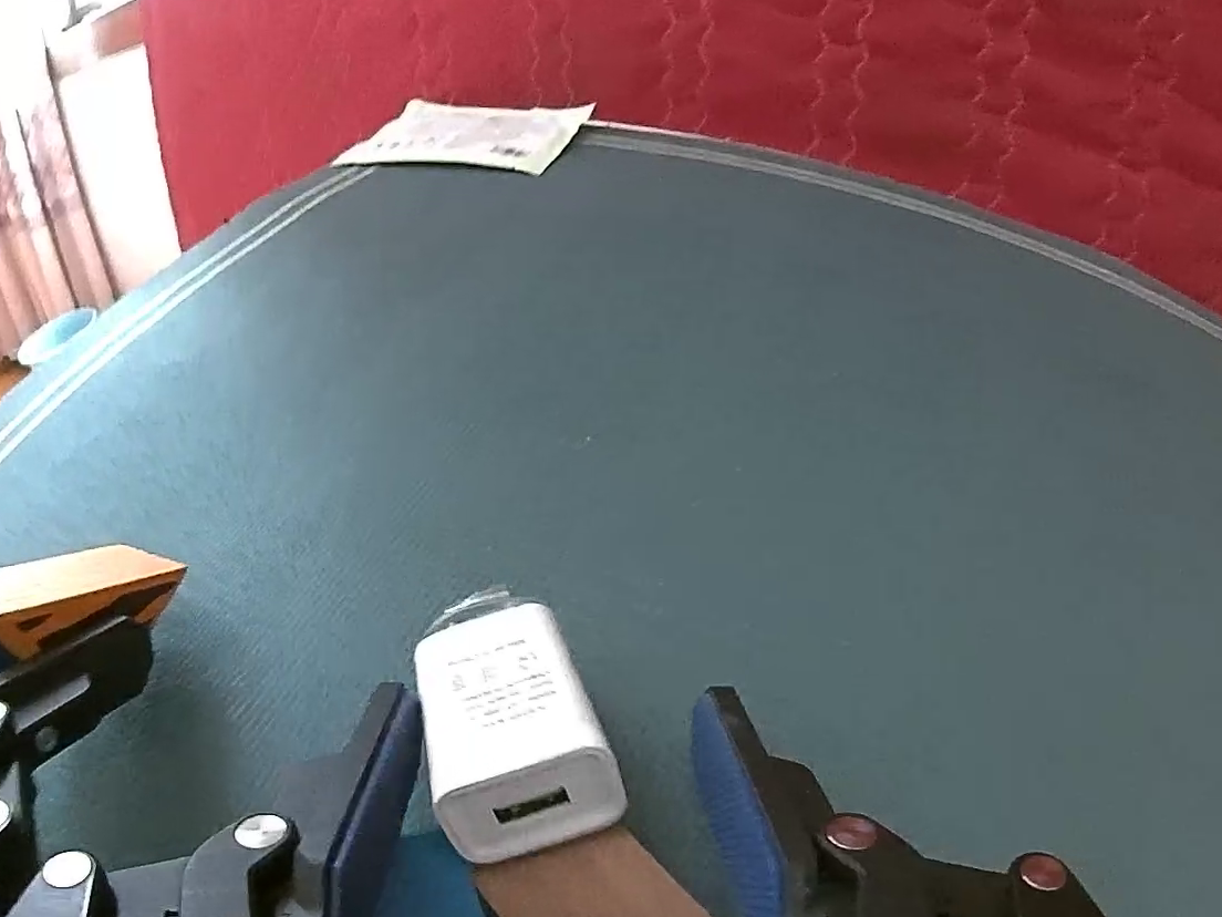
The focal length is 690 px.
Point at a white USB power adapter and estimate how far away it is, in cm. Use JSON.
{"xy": [523, 768], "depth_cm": 9.6}
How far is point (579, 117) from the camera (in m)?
0.378
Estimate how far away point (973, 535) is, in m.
0.164
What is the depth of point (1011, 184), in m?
0.310
